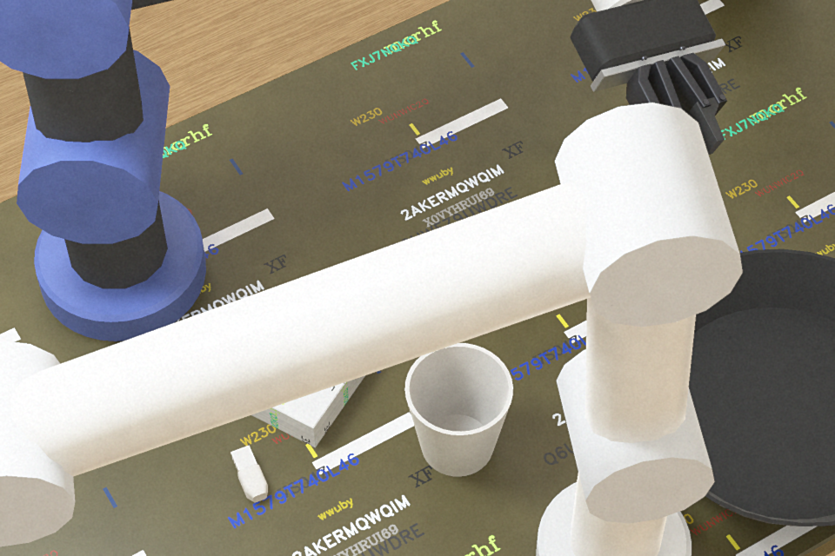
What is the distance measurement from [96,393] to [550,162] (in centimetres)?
62.1

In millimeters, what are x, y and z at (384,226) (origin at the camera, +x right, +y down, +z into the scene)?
(-27, -42, 1590)

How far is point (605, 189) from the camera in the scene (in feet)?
3.406

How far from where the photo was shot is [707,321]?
153.0 cm

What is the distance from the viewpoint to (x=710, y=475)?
4.051ft

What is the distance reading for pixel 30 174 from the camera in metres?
1.368

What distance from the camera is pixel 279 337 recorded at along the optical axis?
1.078 meters

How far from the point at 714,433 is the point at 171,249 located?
0.440 metres

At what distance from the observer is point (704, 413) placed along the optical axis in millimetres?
1485

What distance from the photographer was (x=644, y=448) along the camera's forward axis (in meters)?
1.210

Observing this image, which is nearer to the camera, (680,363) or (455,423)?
(680,363)

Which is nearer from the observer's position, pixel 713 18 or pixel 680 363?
pixel 680 363

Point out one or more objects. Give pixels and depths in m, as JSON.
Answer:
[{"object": "cup", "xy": [458, 404], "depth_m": 1.476}]

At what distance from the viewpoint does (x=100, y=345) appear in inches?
60.06

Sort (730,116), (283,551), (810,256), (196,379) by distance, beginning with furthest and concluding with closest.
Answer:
1. (730,116)
2. (810,256)
3. (283,551)
4. (196,379)

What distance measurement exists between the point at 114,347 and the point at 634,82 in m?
0.490

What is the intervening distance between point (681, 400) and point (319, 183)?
505 mm

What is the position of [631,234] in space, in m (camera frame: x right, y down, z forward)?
(0.111, -0.023, 1.018)
